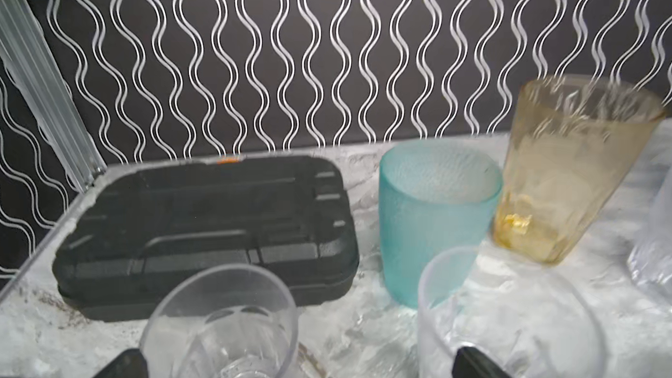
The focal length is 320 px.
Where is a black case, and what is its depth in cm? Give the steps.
Pixel: (175, 221)
Endpoints: (58, 250), (353, 225)
Apparent span = √((353 − 58)² + (250 − 225)²) = 296 px
True span ≈ 23.7 cm
Depth = focal length × true span ÷ apparent span = 320 × 23.7 ÷ 296 = 25.6 cm
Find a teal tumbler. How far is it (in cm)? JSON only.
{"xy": [440, 179], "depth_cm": 25.5}
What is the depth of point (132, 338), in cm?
26.9
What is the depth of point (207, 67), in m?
0.468
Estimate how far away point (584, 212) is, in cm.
25.0
